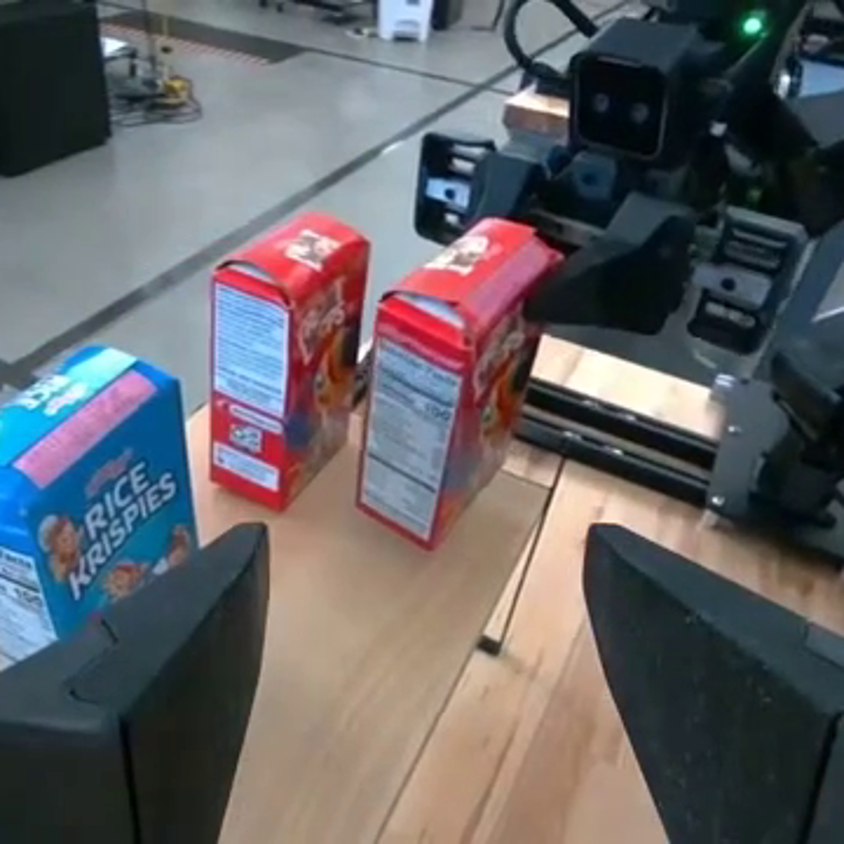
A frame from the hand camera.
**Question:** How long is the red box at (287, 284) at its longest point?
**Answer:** 13.5 centimeters

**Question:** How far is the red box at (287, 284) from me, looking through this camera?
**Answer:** 30.5 centimeters

